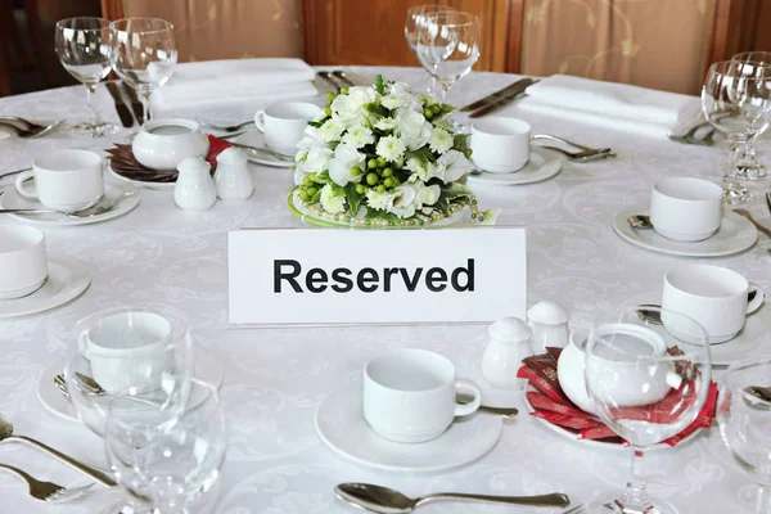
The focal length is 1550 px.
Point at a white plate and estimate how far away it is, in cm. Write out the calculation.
Position in the image: (396, 454)
Edge pixels: (315, 424), (491, 449)
Apparent size = sqrt((491 - 315)^2 + (449 - 424)^2) = 178 px
Physical size: about 14.9 cm
Depth = focal length * physical size / apparent size = 1550 * 14.9 / 178 = 129.7 cm
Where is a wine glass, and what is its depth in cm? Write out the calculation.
Position in the image: (86, 63)
Edge pixels: (79, 18), (98, 136)
Apparent size = sqrt((98 - 79)^2 + (136 - 18)^2) = 120 px
Physical size: about 15.6 cm
Depth = focal length * physical size / apparent size = 1550 * 15.6 / 120 = 201.5 cm
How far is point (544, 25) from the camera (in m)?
2.549
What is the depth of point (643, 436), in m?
1.221
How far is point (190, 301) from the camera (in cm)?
156.6
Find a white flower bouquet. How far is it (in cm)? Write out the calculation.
Position in the image: (382, 161)
Edge pixels: (297, 156), (472, 168)
Apparent size = sqrt((472 - 297)^2 + (168 - 156)^2) = 175 px
Physical size: about 18.3 cm
Depth = focal length * physical size / apparent size = 1550 * 18.3 / 175 = 162.1 cm
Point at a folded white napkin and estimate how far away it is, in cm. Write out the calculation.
Position in the image: (611, 104)
Edge pixels: (527, 94), (694, 115)
Apparent size = sqrt((694 - 527)^2 + (115 - 94)^2) = 168 px
Physical size: about 23.2 cm
Depth = focal length * physical size / apparent size = 1550 * 23.2 / 168 = 214.0 cm
